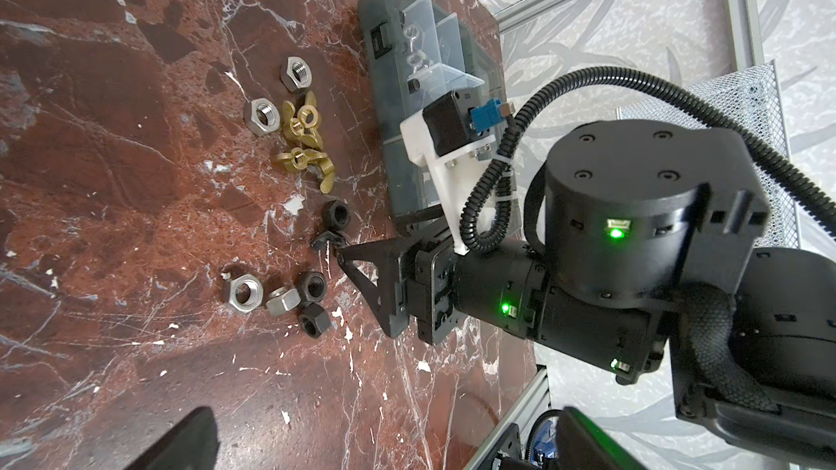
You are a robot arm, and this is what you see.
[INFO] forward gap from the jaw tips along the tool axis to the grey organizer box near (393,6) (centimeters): 33.6
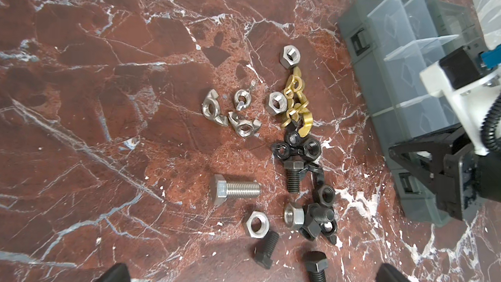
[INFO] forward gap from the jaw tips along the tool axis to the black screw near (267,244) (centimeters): 11.4
